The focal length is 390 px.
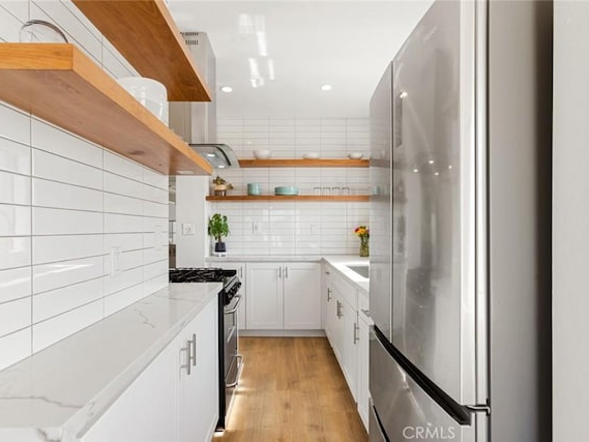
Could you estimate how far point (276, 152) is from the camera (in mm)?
4613

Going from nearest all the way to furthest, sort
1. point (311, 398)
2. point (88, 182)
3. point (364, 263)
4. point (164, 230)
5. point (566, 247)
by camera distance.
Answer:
point (566, 247), point (88, 182), point (164, 230), point (311, 398), point (364, 263)

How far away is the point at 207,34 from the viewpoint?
2.53 meters

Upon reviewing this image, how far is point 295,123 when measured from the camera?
461 centimetres

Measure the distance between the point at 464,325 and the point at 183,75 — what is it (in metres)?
1.49

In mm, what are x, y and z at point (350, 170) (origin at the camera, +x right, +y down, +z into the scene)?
(665, -606, 4644)

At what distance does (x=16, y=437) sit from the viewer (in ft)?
2.00

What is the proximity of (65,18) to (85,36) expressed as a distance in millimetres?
128

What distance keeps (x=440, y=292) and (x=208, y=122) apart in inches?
93.5

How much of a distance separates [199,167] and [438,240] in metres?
1.30

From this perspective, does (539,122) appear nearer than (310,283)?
Yes

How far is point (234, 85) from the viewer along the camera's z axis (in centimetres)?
348

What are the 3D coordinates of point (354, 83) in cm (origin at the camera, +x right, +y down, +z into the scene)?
(53, -122, 345)

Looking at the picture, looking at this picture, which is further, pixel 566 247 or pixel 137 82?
pixel 137 82

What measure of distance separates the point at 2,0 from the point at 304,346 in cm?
350

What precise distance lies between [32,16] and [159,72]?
69cm

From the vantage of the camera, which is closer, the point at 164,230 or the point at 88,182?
the point at 88,182

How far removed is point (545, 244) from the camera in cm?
88

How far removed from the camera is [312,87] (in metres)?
3.55

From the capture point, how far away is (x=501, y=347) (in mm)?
857

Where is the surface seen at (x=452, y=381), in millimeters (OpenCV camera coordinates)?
(359, 365, 890)

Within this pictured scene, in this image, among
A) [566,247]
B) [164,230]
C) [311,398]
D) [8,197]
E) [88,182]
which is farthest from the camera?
[311,398]

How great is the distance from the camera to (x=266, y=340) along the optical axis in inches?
159
